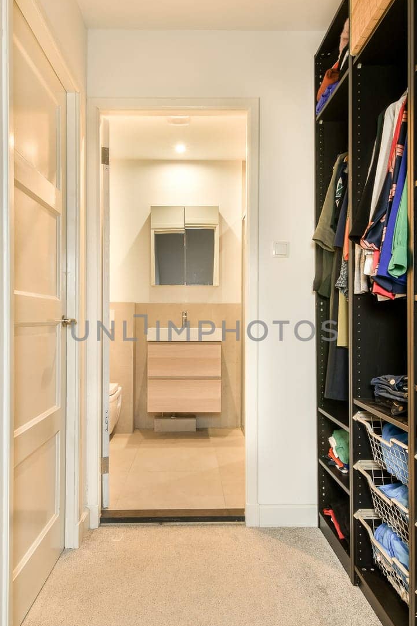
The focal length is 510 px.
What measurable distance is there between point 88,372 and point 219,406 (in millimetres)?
1948

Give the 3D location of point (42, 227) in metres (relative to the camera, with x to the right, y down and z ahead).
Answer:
(-0.66, -0.33, 2.01)

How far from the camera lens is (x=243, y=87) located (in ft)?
8.69

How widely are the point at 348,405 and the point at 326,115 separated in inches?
54.9

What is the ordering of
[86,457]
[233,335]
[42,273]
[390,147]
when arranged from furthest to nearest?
[233,335], [86,457], [42,273], [390,147]

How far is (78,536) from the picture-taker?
2295 mm

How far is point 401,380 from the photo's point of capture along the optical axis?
5.49 ft

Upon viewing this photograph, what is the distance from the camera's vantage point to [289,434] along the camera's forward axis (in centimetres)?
259

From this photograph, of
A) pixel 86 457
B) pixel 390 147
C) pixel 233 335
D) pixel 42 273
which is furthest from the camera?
pixel 233 335

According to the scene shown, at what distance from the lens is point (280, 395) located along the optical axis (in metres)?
2.60

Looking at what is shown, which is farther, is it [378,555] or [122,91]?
[122,91]

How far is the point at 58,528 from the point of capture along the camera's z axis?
2.20 m

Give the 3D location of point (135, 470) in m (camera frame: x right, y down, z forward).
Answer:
(-0.50, 1.08, 3.45)

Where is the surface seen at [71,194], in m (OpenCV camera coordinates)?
(-0.64, -0.54, 2.36)

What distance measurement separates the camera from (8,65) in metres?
1.43

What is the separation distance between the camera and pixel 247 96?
8.69 ft

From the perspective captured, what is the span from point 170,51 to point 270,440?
2054mm

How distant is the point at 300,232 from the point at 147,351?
2.20m

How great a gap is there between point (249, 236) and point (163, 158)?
2373mm

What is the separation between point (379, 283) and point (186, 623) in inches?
52.2

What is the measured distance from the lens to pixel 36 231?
1.94 m

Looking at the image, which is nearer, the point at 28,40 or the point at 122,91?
the point at 28,40

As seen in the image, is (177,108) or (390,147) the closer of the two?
(390,147)
